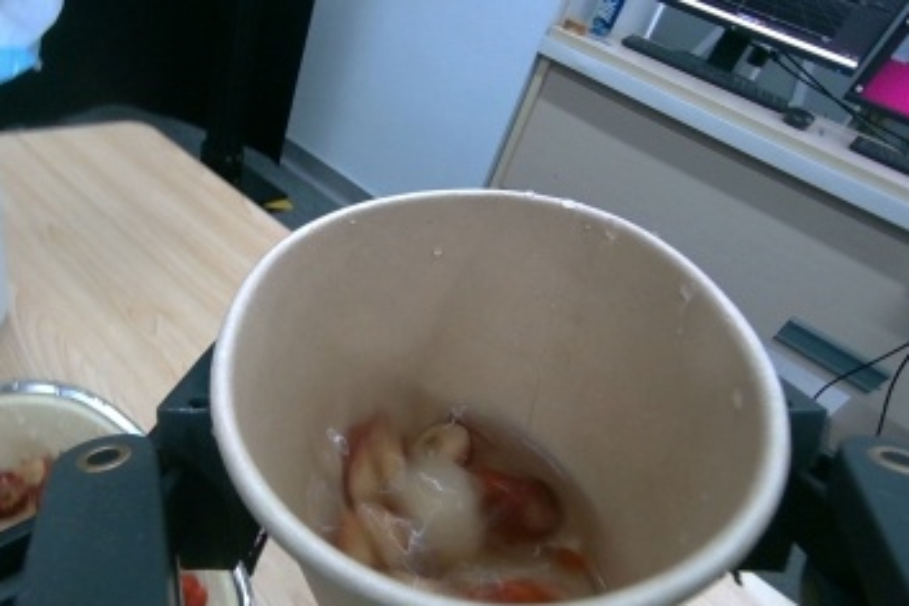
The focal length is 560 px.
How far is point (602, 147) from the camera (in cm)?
137.1
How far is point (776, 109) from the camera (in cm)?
132.9
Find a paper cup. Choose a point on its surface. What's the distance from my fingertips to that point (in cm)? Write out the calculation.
Where the fingertips would meet: pixel (458, 350), depth ≈ 11.2 cm
Paper cup: pixel (502, 396), depth ≈ 13.0 cm
Forward = object depth − fingertip depth = 13.0 − 11.2 = 1.8 cm
Right of the fingertips ≈ 1.2 cm
Down from the fingertips ≈ 1.2 cm
Distance = √(forward² + right² + down²) = √(1.8² + 1.2² + 1.2²) = 2.5 cm
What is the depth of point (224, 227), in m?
0.532
